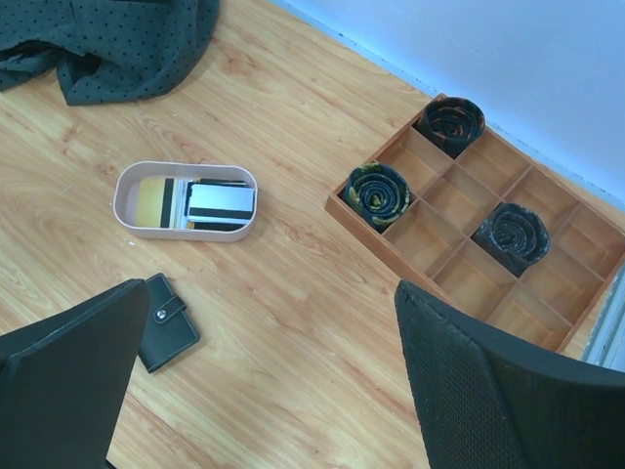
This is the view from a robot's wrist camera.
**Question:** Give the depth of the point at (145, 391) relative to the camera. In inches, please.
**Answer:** 19.7 in

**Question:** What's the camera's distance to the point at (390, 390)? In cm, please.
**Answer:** 53.9 cm

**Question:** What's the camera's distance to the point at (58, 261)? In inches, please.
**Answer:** 21.4 in

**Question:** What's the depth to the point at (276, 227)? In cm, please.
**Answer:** 60.1 cm

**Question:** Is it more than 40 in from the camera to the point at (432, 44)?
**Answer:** no

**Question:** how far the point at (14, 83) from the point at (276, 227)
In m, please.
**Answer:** 0.478 m

